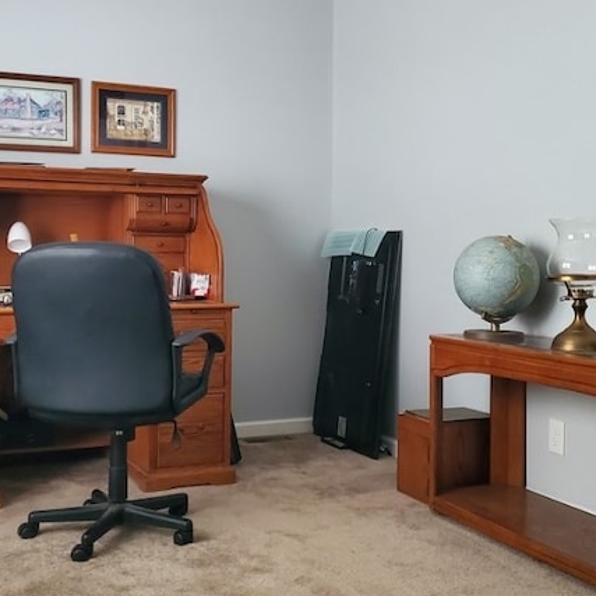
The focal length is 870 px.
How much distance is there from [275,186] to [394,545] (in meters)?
2.20

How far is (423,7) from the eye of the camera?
3.98 metres

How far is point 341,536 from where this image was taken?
304 centimetres

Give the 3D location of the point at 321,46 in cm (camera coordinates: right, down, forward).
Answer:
(13, -137, 467)

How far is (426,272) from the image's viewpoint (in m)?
4.02

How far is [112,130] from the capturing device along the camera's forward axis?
164 inches

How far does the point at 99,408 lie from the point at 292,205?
2.12 m

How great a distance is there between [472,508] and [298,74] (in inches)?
99.3

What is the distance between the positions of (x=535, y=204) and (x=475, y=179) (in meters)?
0.39

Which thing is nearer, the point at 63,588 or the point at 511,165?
the point at 63,588

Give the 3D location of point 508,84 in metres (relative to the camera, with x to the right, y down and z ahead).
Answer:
(0.85, -0.86, 3.48)

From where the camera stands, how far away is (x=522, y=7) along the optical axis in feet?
11.1

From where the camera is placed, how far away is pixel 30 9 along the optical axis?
3963mm

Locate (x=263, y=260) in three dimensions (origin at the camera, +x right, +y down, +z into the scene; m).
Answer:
(-0.18, -0.20, 4.58)

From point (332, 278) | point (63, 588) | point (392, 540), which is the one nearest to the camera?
point (63, 588)

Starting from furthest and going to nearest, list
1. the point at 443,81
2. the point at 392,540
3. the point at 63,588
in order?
the point at 443,81 > the point at 392,540 > the point at 63,588

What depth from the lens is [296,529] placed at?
3.10 meters

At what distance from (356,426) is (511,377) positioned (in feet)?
4.77

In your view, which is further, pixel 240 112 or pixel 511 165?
pixel 240 112

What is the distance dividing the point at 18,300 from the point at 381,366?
1.95m

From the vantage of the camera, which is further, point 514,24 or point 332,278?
point 332,278

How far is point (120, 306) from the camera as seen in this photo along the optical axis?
2725 mm

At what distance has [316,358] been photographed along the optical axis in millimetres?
4758
